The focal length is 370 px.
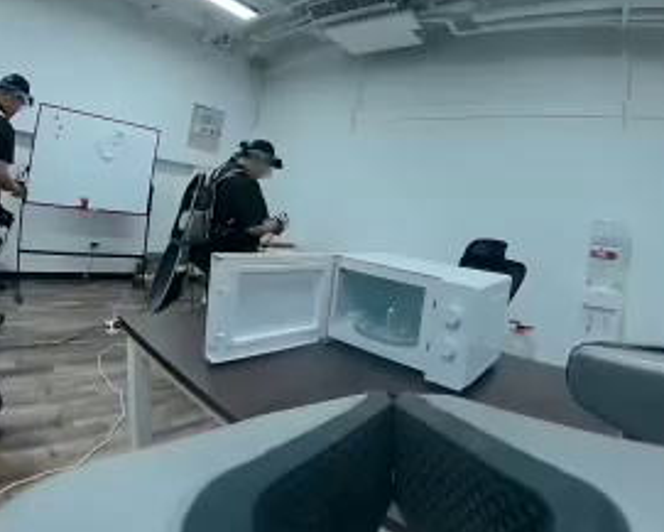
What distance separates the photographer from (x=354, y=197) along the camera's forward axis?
381.3 centimetres

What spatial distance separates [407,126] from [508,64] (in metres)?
1.117

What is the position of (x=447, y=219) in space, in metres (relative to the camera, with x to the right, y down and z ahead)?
(1.010, -0.401, 3.127)

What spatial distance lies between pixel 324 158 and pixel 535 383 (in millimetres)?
3632

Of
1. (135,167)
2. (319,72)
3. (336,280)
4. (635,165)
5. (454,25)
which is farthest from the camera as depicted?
(319,72)

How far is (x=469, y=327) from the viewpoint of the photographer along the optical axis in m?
0.766

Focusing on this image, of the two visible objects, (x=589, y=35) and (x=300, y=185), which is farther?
(x=300, y=185)

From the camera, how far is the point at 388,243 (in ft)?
11.604

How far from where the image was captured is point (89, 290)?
3.505 m

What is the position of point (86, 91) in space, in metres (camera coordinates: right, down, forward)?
(-2.614, -1.712, 3.319)

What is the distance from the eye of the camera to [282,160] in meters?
4.539

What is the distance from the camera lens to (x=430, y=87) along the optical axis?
3.208 m

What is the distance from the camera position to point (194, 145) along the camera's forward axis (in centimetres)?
440.3

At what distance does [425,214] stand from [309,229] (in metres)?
1.449

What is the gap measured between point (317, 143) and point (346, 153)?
0.491m

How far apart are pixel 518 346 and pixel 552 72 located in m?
2.233

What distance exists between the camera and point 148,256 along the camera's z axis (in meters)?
4.305

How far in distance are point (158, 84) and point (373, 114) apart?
2525 mm

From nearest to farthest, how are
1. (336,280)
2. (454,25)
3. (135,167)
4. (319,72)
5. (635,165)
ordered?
1. (336,280)
2. (635,165)
3. (454,25)
4. (135,167)
5. (319,72)

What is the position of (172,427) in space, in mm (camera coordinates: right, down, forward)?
(-767, 779, 1706)

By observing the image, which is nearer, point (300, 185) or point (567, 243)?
point (567, 243)

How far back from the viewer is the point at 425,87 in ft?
10.662
